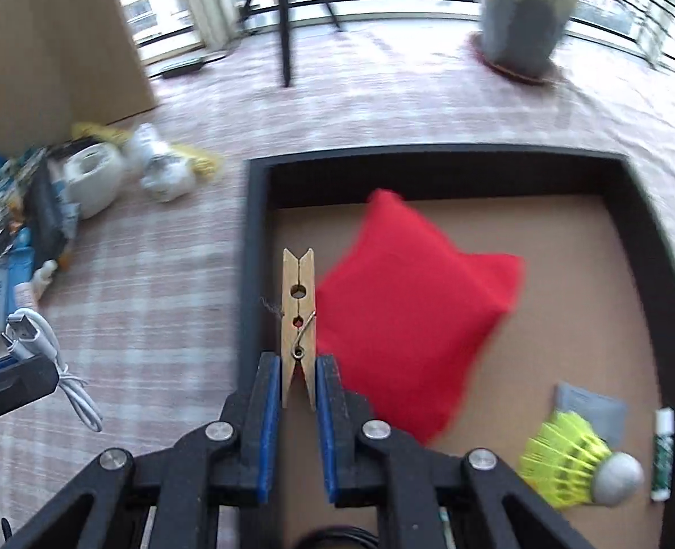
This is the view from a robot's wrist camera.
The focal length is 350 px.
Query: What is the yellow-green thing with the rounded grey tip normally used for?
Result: Playing badminton
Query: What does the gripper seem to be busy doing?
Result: Picking up or placing a clothespin
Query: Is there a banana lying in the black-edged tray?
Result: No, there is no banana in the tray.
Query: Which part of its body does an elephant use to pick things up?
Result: An elephant picks things up with its trunk.
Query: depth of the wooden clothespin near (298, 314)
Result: 12.6 cm
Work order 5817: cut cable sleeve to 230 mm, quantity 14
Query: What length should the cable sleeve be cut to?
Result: 230 mm
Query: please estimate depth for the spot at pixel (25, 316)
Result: 10.8 cm
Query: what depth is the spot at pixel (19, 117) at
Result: 27.3 cm
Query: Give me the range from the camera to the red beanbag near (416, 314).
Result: 16.7 cm
